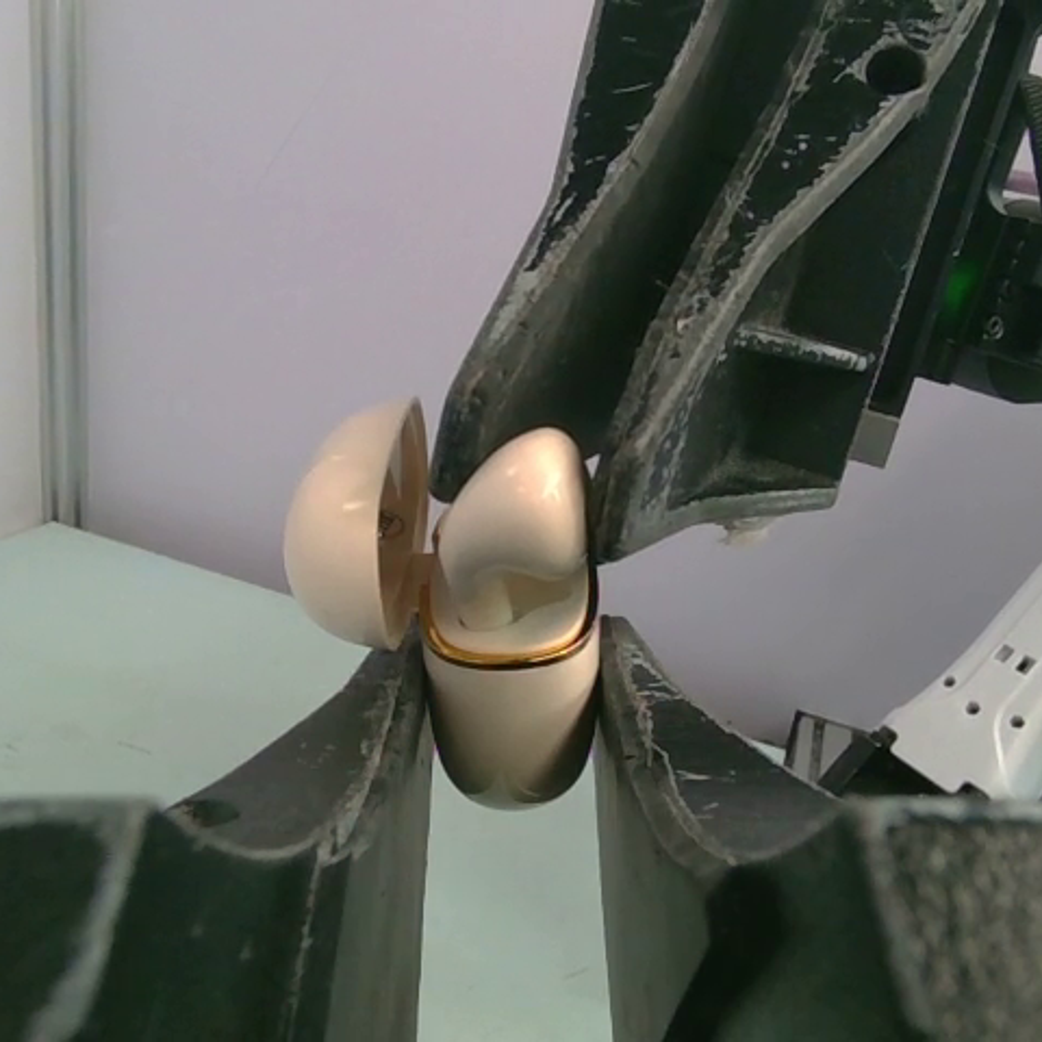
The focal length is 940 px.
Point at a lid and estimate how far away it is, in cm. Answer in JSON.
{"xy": [357, 526], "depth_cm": 11.1}
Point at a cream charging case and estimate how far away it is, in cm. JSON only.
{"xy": [509, 671], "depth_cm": 11.2}
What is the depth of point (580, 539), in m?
0.10
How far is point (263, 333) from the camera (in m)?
0.82
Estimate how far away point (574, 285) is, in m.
0.11
